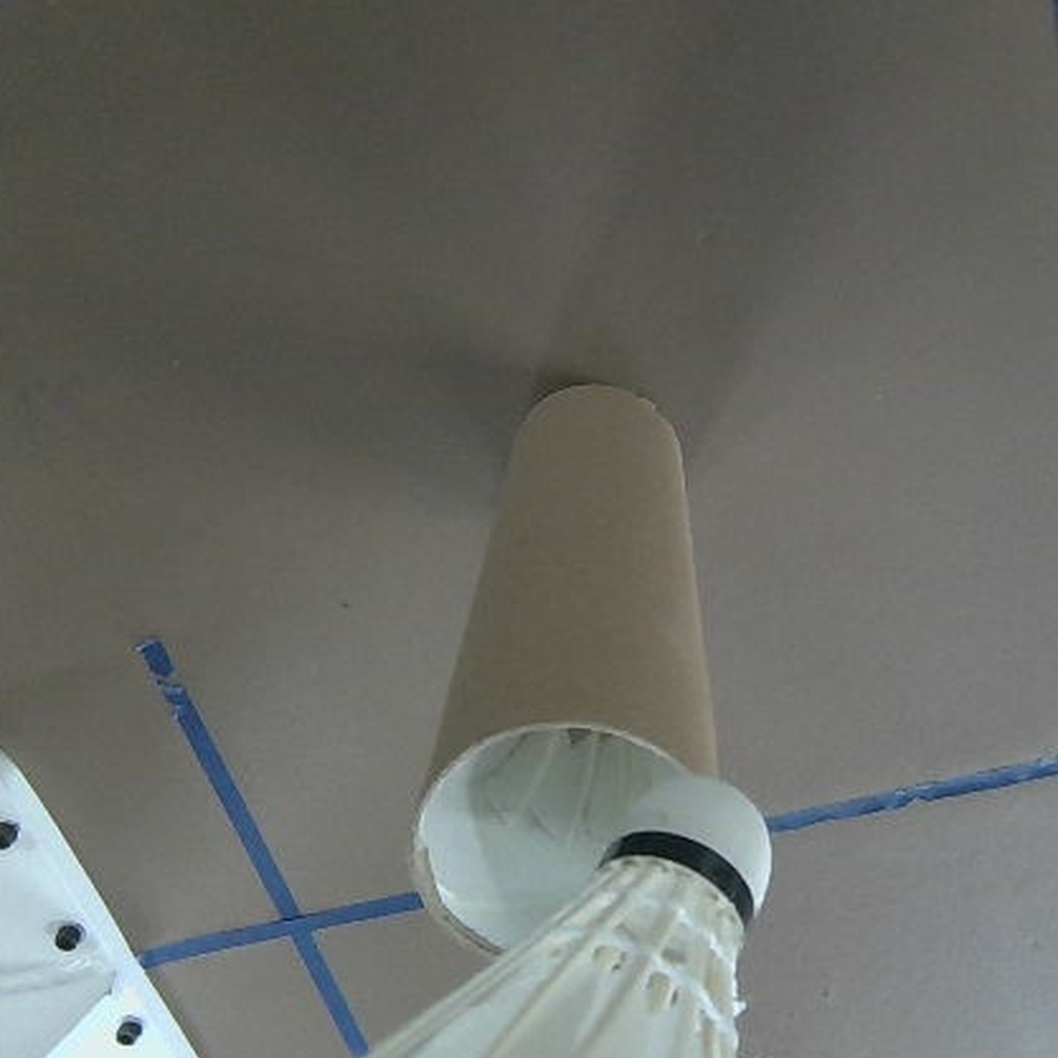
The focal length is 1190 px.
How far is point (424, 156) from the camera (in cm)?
41.5
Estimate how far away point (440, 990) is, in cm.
57.6
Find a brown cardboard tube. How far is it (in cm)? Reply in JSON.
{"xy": [582, 701], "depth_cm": 25.1}
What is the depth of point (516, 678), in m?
0.261
